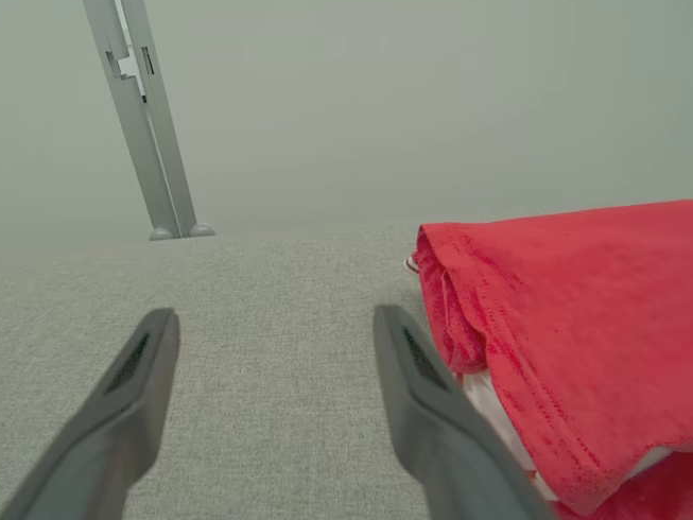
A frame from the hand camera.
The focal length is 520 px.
point (x=468, y=179) vs point (x=657, y=242), which is further away point (x=468, y=179)
Report the depth value at point (x=319, y=304). [centimeters] Roughly is fine. 35
Camera-to-point (x=261, y=302) range? [centimeters] Roughly is fine. 36
